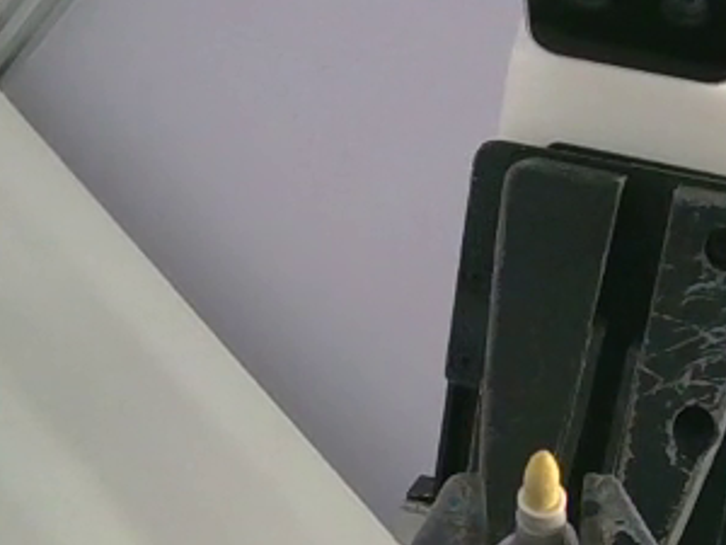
Operator: Distance of the point at x=415, y=347 from the lens? Report lengths in cm.
Robot: 75.8 centimeters.
Operator: Depth of the point at x=560, y=158 from the viewer? Report lengths in cm.
Robot: 19.1 centimeters.
Operator: From the camera, how far is the point at x=197, y=98? Report lengths in cm.
Robot: 82.3 centimeters.
Operator: Depth to the point at x=724, y=132, please. Report lengths in cm.
Robot: 19.1 centimeters.
Operator: So how far away from us is the point at x=8, y=117 in this picture? Report lengths in cm.
Robot: 80.4 centimeters.
Operator: What's farther from the viewpoint: the point at x=22, y=320 or the point at x=323, y=112?
Robot: The point at x=323, y=112.
Operator: Kindly provide the distance between the point at x=22, y=320 and the point at x=323, y=112. Report lengths in cm.
Robot: 27.4 centimeters.
